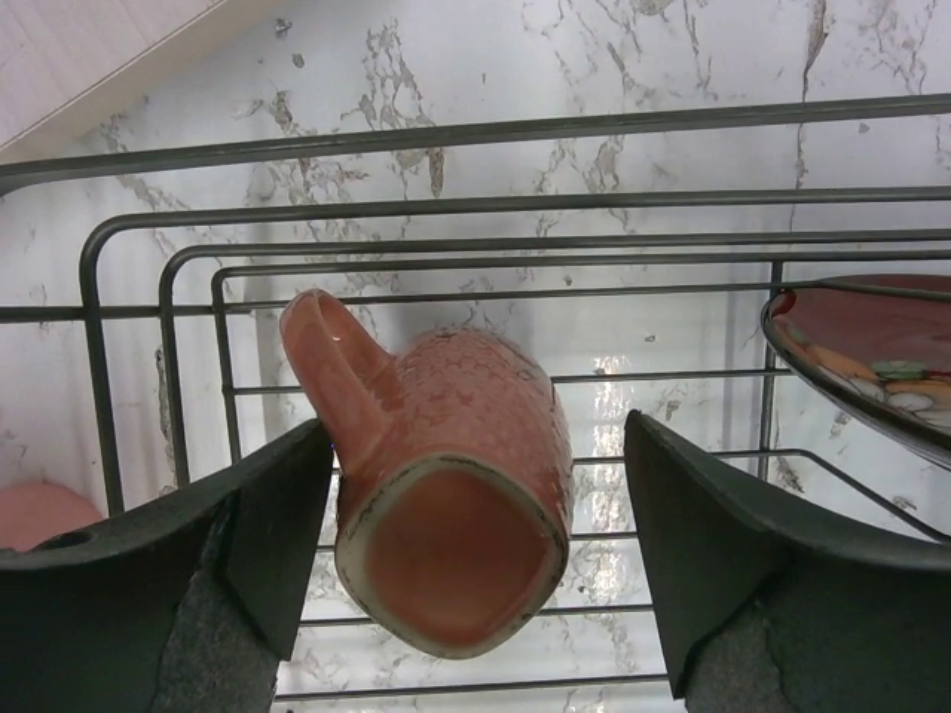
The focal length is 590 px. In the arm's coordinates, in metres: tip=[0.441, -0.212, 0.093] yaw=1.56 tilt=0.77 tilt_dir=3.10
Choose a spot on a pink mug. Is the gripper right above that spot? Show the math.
Pink mug: at (448, 431)
Going straight down, the gripper lands at: (477, 431)
Error right in the picture ≈ -0.007 m
Error up in the picture ≈ 0.007 m
Picture right, in the arm's axes = (cos(yaw), sin(yaw)) = (cos(1.56), sin(1.56)) = (0.011, 1.000)
Picture up, in the arm's axes = (-sin(yaw), cos(yaw)) = (-1.000, 0.011)
Move = error right × picture right + error up × picture up = -0.007 × (0.011, 1.000) + 0.007 × (-1.000, 0.011) = (-0.007, -0.007) m
New position = tip + move = (0.441, -0.212) + (-0.007, -0.007) = (0.434, -0.219) m
Distance to move = √((-0.007)² + (-0.007)²) = 0.010 m
Lined up (within 0.02 m)? 0.010 < 0.02, so yes
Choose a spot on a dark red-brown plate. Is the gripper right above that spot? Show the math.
Dark red-brown plate: at (872, 352)
Going straight down, the gripper lands at: (477, 431)
Error right in the picture ≈ 0.096 m
Error up in the picture ≈ 0.020 m
Picture right, in the arm's axes = (cos(yaw), sin(yaw)) = (cos(1.56), sin(1.56)) = (0.011, 1.000)
Picture up, in the arm's axes = (-sin(yaw), cos(yaw)) = (-1.000, 0.011)
Move = error right × picture right + error up × picture up = 0.096 × (0.011, 1.000) + 0.020 × (-1.000, 0.011) = (-0.019, 0.096) m
New position = tip + move = (0.441, -0.212) + (-0.019, 0.096) = (0.422, -0.116) m
Distance to move = √((-0.019)² + 0.096²) = 0.098 m
Lined up (within 0.02 m)? 0.098 ≥ 0.02, so no
